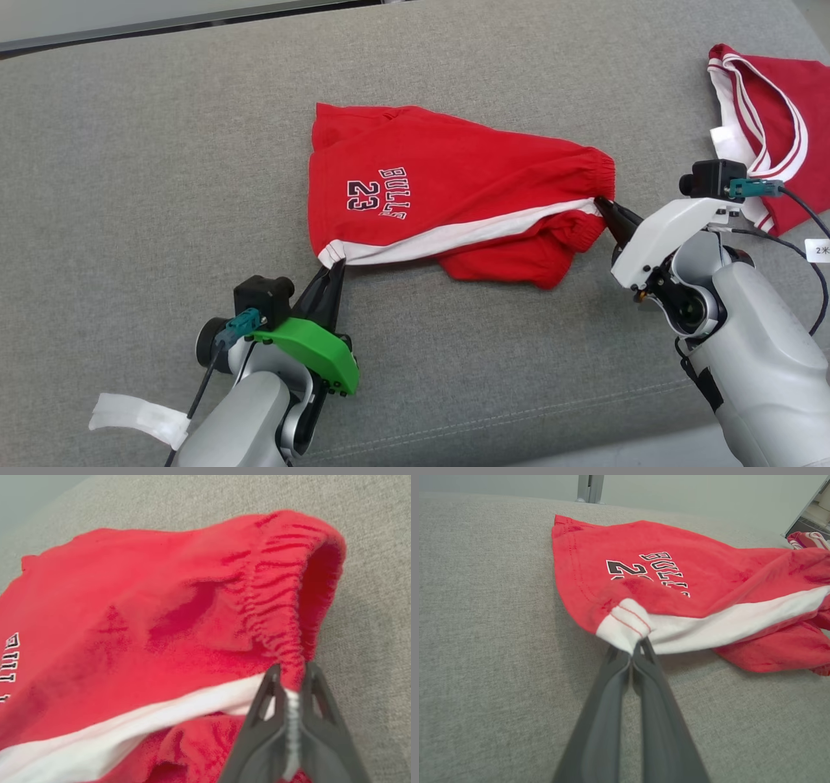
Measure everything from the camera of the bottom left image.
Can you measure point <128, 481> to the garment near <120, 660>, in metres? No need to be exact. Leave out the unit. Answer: 0.23
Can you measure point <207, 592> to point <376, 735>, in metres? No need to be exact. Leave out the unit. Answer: 0.08
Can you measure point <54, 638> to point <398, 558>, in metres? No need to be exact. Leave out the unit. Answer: 0.18
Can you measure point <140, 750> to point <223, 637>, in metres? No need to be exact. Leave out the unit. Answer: 0.06
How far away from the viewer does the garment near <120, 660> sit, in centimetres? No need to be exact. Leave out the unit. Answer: 16
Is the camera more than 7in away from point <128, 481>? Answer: Yes.
